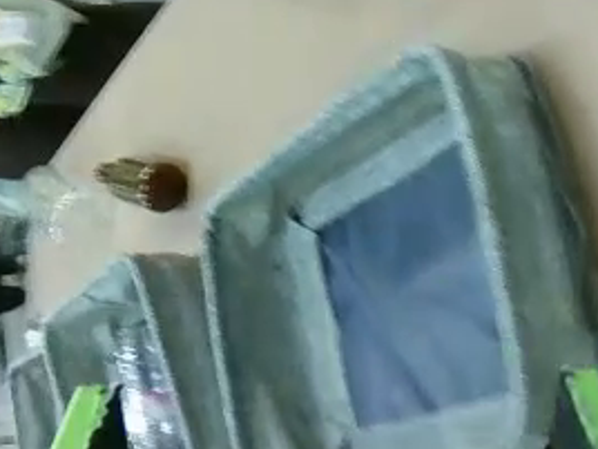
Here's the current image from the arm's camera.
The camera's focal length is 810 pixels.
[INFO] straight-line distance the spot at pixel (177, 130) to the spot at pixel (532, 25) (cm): 48.8
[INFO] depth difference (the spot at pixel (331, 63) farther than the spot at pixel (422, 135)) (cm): 10.3
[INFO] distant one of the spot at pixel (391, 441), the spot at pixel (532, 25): spot at pixel (391, 441)
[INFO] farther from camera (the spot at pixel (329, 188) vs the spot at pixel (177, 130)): spot at pixel (177, 130)
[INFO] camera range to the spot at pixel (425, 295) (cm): 52.8
